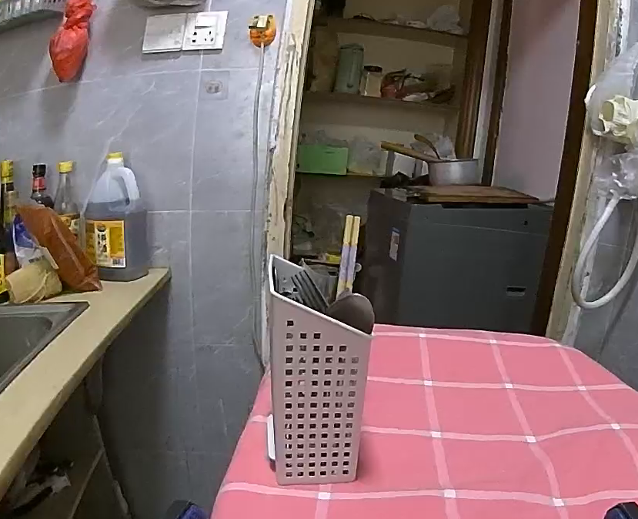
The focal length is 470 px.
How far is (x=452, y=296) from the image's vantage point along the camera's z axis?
1407mm

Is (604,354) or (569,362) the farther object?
(604,354)

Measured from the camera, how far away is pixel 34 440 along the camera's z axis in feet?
1.33

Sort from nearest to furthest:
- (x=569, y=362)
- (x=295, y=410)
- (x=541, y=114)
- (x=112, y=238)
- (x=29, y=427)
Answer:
(x=295, y=410), (x=29, y=427), (x=569, y=362), (x=112, y=238), (x=541, y=114)

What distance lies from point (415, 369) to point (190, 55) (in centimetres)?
76.1

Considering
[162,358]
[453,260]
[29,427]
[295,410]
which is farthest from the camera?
[453,260]

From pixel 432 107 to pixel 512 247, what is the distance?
1.08m

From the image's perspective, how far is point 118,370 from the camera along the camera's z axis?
1035mm

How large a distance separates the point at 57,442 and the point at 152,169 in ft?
2.01

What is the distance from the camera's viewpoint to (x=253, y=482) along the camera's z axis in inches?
14.36

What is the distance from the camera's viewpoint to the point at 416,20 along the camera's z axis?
2.10 meters

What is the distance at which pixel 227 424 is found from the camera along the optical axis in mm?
1084

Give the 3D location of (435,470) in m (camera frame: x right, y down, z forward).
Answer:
(0.102, 0.187, 0.383)

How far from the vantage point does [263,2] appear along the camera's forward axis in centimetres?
88.1

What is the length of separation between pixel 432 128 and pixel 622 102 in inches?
56.22

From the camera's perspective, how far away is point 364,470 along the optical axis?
385mm

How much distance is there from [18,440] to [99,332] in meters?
0.27

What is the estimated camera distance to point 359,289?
1918 millimetres

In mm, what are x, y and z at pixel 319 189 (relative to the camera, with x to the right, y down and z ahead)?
(-3, -331, 2250)

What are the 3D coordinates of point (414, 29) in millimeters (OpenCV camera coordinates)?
(394, -1124, 2068)

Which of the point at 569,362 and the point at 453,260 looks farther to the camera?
the point at 453,260

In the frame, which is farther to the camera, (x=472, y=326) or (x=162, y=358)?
(x=472, y=326)

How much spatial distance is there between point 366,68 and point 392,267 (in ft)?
3.82
